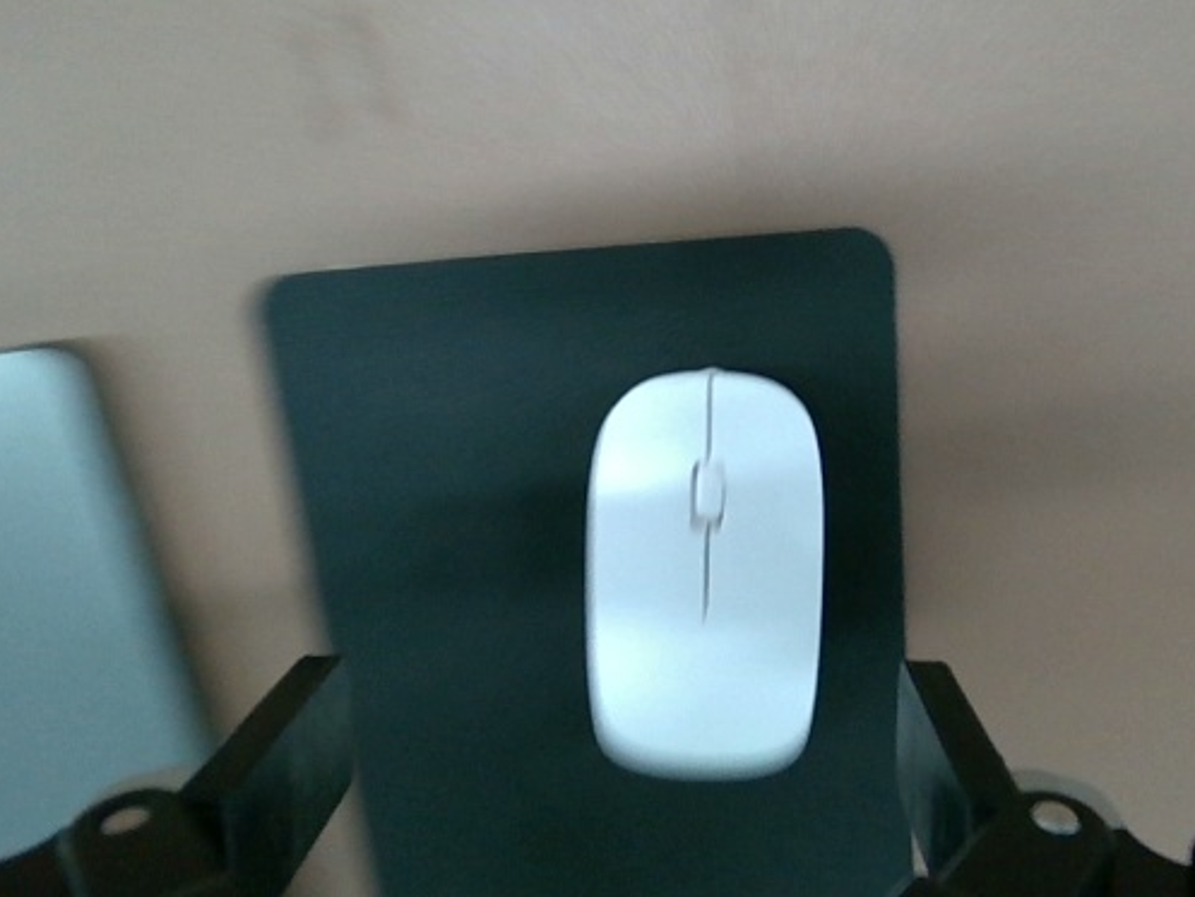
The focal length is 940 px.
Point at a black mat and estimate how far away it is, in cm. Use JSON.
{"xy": [441, 467], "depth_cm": 25.4}
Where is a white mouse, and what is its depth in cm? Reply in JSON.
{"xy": [703, 573], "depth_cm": 25.3}
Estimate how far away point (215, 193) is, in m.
0.238
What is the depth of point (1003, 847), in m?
0.099
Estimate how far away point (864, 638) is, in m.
0.263
